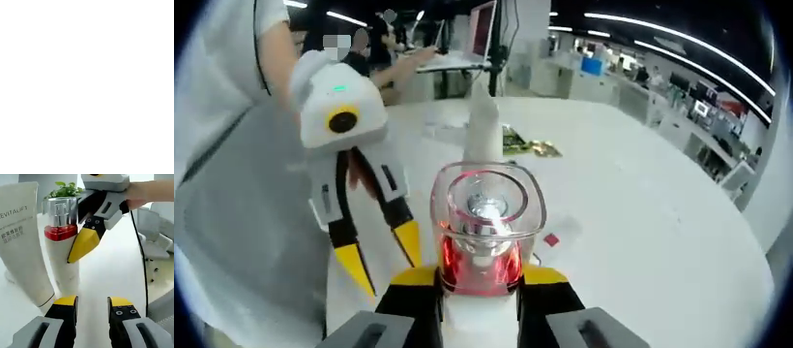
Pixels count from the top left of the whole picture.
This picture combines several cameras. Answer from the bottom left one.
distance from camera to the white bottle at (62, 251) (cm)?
approx. 11.4 centimeters
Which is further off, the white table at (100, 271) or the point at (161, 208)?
the point at (161, 208)
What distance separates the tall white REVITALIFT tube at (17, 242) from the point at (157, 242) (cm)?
approx. 173.1 centimeters
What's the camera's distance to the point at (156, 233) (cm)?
approx. 115.6 centimeters
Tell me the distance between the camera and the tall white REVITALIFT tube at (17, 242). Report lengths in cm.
approx. 7.1 centimeters
